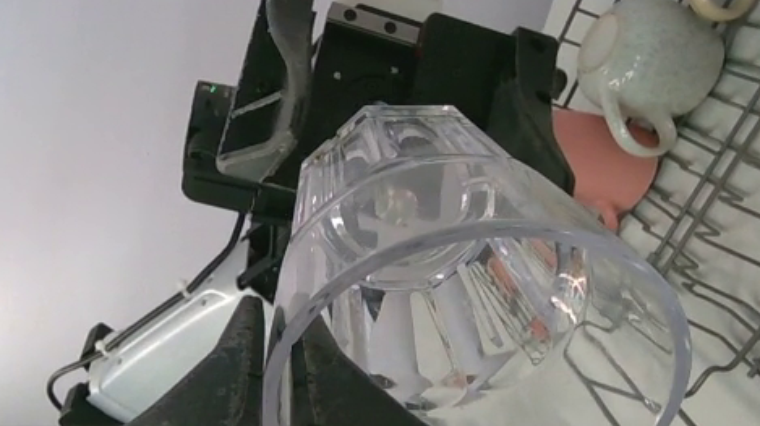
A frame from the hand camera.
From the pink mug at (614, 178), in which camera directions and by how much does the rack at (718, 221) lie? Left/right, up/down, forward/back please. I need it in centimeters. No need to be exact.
5 cm to the right, then 4 cm down, then 7 cm back

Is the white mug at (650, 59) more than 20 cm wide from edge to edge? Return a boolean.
False

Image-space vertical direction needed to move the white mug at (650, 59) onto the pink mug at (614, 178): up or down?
Down

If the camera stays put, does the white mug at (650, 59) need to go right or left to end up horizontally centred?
Left

